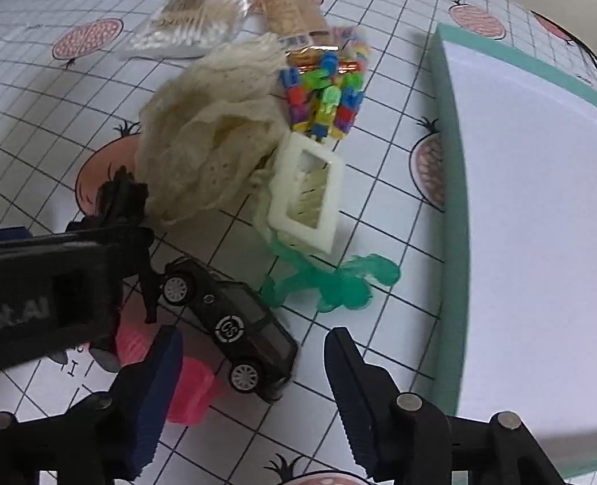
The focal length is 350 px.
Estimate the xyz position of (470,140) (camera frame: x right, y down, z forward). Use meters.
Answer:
(0.117, -0.067, 0.210)

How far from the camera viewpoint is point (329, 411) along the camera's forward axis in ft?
0.49

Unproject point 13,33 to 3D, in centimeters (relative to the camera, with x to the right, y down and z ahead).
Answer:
(-32.1, -25.0, 25.5)

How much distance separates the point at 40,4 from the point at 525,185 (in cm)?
54.2

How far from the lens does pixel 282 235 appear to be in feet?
0.49

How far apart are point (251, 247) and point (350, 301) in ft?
0.18

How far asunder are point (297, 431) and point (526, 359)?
5.19 inches

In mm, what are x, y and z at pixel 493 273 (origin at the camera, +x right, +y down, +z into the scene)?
(111, 17, 178)

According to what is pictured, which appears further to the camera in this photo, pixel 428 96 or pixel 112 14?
pixel 112 14

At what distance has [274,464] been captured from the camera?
0.14 m

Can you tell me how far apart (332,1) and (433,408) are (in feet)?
1.05

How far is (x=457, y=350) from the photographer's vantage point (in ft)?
0.47

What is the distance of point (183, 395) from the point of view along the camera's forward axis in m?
0.13

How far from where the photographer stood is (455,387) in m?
0.13

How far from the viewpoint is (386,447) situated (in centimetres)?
6.8

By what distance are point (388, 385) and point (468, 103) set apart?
0.722 feet

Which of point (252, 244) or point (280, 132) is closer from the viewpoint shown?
point (280, 132)

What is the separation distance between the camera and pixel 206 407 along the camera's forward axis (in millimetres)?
142

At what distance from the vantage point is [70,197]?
18.2cm

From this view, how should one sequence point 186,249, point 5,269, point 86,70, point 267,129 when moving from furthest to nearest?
point 86,70, point 186,249, point 267,129, point 5,269

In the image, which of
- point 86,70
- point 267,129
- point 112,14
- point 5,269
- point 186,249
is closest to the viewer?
point 5,269

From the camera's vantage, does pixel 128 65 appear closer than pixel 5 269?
No

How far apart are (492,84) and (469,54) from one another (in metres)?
0.03
